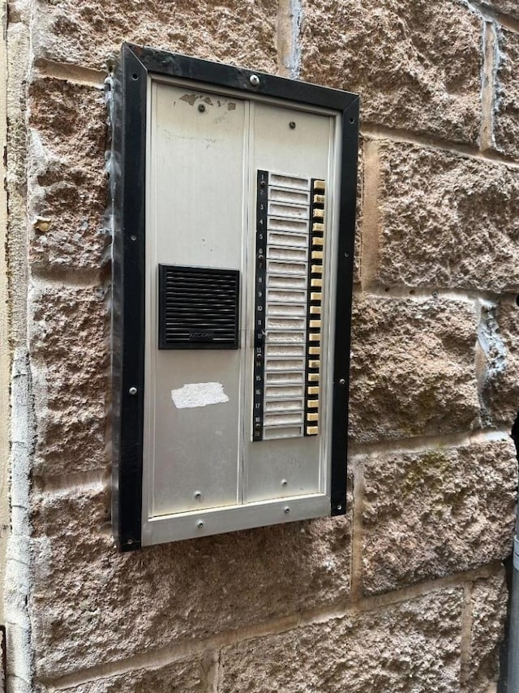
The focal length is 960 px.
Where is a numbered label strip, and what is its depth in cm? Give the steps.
Pixel: (286, 304)
Edge pixels: (284, 436), (291, 175)
Size in pixels = √((291 - 284)² + (436 - 175)²) = 261 px
Actual size ≈ 28.7 cm
Depth = focal length × actual size / size in pixels = 960 × 28.7 / 261 = 105.6 cm
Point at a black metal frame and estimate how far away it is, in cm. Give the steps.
Pixel: (135, 255)
Edge pixels: (135, 547), (220, 64)
Size in pixels = √((220 - 135)² + (547 - 64)²) = 490 px
Actual size ≈ 50.0 cm
Depth = focal length × actual size / size in pixels = 960 × 50.0 / 490 = 98.0 cm
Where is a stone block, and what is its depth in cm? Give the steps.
Pixel: (167, 582)
Edge pixels: (33, 594), (349, 565)
Size in pixels = √((349 - 33)² + (594 - 565)²) = 317 px
Actual size ≈ 35.1 cm
Depth = focal length × actual size / size in pixels = 960 × 35.1 / 317 = 106.3 cm
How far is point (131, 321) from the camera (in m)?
0.973
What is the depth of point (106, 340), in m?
1.017
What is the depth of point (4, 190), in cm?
98.9
